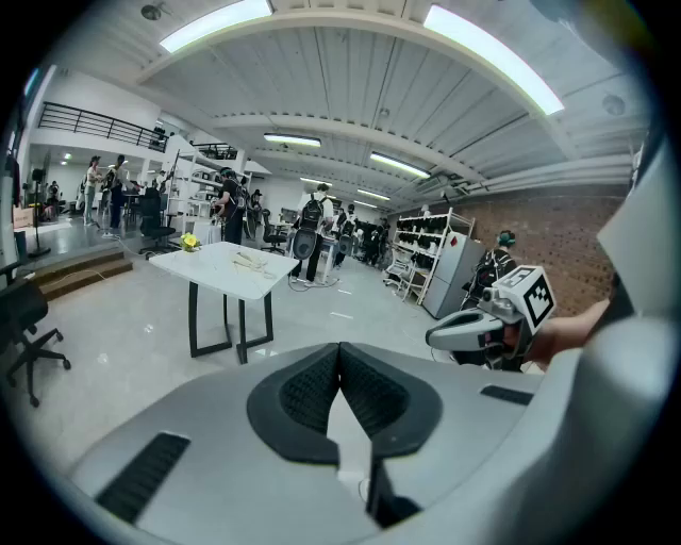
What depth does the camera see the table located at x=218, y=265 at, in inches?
29.8 in
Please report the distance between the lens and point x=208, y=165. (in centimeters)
256.2 cm
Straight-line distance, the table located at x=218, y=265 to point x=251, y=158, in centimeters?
555.6 cm
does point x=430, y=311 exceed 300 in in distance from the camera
no
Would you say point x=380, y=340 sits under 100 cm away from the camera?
no
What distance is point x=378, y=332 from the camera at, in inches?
73.4 in
